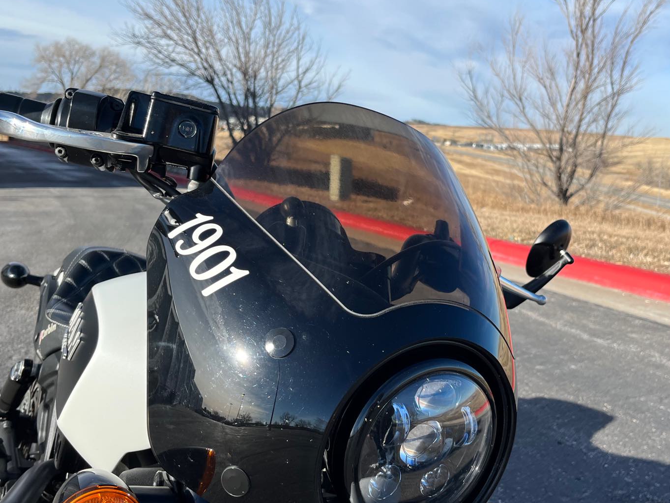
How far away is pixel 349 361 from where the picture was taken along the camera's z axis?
3.70 feet

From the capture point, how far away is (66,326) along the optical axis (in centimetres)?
216

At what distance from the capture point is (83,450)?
153cm

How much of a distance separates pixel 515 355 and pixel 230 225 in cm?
415

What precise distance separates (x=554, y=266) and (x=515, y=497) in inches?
55.1

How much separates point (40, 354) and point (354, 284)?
1460 millimetres

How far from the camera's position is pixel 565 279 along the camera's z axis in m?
8.06

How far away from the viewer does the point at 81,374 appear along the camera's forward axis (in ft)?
5.15

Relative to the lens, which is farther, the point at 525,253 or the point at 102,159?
the point at 525,253

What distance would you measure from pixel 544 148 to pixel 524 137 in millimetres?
633

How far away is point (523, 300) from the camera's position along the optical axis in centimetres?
206

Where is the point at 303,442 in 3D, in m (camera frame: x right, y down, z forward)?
(-0.05, 0.30, 1.13)

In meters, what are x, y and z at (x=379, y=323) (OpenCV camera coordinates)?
(0.07, 0.12, 1.15)

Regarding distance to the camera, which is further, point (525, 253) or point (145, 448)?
point (525, 253)

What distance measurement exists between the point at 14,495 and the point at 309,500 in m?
0.79

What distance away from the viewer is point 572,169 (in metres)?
19.1

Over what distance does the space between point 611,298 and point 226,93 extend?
16741 mm

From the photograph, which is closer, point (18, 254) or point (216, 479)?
point (216, 479)

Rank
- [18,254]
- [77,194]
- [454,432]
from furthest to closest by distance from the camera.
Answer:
[77,194], [18,254], [454,432]

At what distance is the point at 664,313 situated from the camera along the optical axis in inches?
253

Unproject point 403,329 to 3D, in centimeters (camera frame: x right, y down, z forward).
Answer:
(11, 12, 114)

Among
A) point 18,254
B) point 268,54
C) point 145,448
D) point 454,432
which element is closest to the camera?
point 454,432

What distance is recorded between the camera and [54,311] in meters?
2.26
